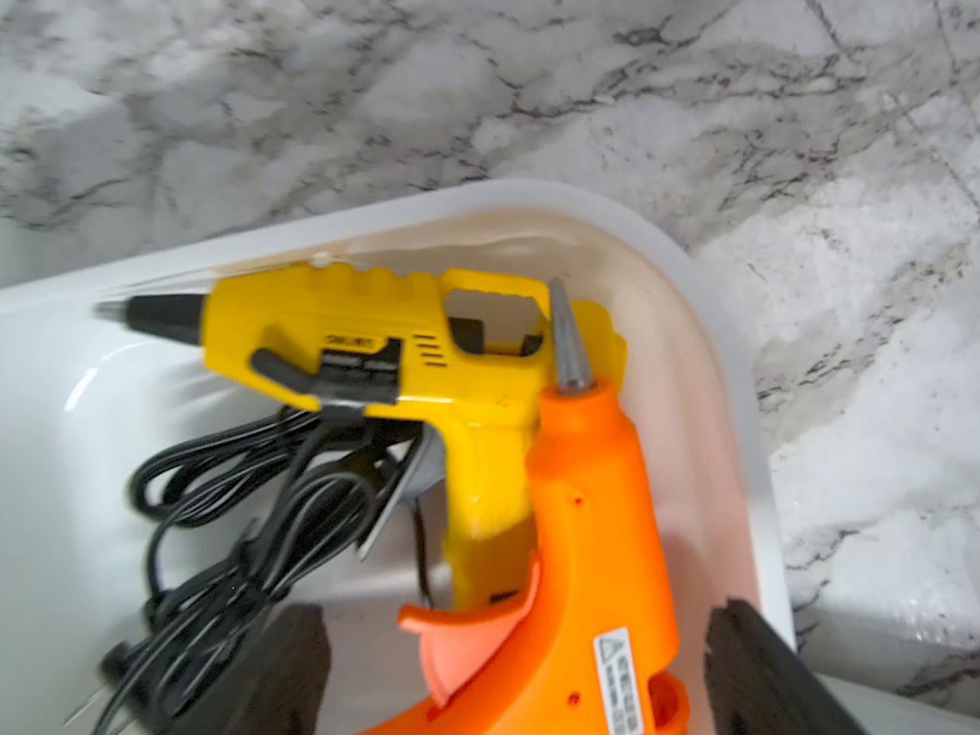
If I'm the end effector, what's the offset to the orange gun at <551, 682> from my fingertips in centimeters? Right 0.7 centimetres, down 4.4 centimetres, forward 2.2 centimetres.
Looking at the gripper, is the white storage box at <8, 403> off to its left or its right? Left.
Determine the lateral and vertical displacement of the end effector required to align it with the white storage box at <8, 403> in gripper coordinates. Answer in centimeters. Left 18.1 centimetres, down 2.9 centimetres.
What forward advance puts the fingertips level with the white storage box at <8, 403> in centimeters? 10.5 centimetres.
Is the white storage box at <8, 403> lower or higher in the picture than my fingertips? Higher.
